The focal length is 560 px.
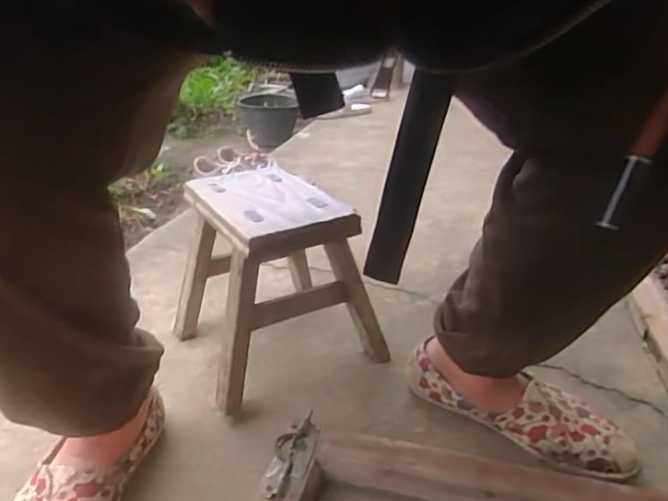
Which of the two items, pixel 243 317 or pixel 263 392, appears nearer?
pixel 243 317

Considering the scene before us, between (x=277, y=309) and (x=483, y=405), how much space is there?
0.841ft

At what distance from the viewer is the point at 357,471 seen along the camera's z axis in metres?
0.559

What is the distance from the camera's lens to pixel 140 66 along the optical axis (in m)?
0.367

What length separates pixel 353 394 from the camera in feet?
2.206

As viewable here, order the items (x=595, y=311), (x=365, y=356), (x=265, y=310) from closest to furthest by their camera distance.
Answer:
(x=595, y=311)
(x=265, y=310)
(x=365, y=356)

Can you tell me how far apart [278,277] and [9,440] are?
0.468 meters

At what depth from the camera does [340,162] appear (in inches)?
62.96

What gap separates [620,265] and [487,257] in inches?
4.31

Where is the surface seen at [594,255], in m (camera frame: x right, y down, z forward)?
(0.204, 0.004, 0.439)

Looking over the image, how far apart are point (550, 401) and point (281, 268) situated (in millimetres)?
517

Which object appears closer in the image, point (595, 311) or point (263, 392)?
point (595, 311)

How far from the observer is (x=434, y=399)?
0.651m

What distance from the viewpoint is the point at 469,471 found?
0.538 m

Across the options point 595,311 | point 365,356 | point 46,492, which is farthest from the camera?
point 365,356

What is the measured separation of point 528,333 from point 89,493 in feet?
1.375

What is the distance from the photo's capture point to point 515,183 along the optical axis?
0.488 meters

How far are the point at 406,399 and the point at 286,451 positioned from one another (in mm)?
186

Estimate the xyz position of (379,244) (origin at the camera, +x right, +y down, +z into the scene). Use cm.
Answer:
(3.8, -0.5, 46.7)

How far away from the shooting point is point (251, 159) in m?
1.309

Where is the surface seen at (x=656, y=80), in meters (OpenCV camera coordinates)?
(0.242, -0.128, 0.422)

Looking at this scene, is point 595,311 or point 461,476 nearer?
point 595,311

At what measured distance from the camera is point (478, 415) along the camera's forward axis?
0.605 metres
